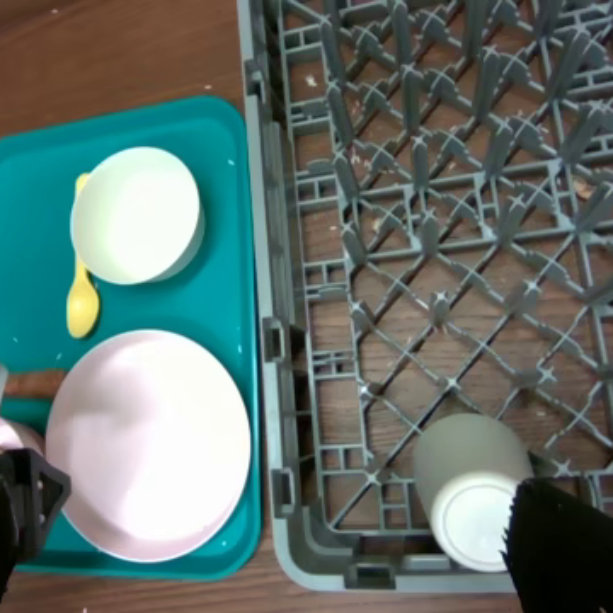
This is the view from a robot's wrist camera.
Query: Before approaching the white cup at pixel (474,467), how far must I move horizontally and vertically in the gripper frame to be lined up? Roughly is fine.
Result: 12 cm to the right and 14 cm down
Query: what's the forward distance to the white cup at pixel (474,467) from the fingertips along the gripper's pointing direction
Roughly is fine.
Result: 17 cm
